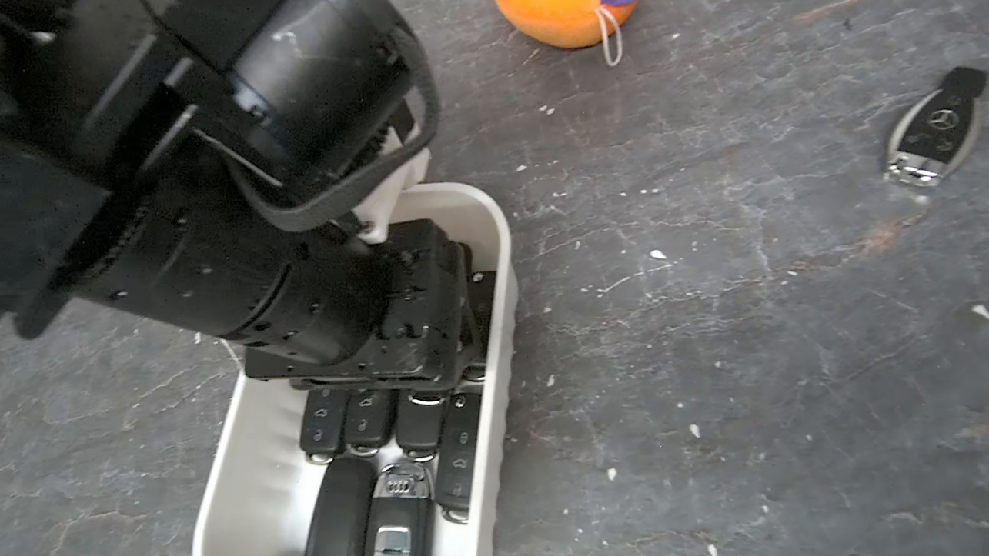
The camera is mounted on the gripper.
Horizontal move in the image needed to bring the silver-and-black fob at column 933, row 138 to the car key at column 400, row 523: left.
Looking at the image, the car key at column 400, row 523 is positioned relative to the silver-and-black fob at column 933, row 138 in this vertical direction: down.
